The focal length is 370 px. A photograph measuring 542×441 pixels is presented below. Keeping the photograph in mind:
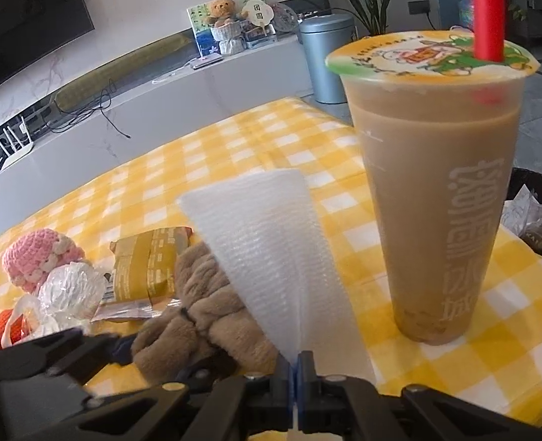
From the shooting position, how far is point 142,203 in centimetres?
45.8

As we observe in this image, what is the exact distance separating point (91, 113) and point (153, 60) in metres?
0.412

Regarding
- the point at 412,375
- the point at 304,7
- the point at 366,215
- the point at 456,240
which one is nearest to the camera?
the point at 456,240

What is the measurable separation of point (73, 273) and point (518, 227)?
653 millimetres

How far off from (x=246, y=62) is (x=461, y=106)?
1.661m

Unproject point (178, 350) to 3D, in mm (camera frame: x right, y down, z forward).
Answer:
(-52, 70, 193)

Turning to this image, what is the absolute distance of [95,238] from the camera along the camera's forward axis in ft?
1.394

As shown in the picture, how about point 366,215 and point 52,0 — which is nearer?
point 366,215

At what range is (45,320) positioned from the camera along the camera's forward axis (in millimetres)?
264

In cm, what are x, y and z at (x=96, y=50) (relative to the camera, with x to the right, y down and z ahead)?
(-85.9, -85.6, 156.7)

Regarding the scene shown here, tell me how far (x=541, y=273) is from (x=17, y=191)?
77.22 inches

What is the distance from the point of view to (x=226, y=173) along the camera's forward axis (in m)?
0.456

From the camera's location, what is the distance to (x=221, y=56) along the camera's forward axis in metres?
1.660

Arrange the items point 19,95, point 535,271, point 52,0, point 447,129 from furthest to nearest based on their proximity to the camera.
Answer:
1. point 19,95
2. point 52,0
3. point 535,271
4. point 447,129

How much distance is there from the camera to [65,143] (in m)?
1.521

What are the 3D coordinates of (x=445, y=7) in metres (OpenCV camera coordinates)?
(1.058, -1.398, 1.917)

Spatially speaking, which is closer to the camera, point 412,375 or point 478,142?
point 478,142

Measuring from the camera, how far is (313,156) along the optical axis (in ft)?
1.416

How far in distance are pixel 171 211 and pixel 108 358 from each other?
0.233m

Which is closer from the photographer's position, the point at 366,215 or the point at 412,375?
the point at 412,375

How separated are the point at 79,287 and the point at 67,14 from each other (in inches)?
65.15

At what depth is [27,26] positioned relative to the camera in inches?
50.79

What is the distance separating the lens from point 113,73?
5.473 feet
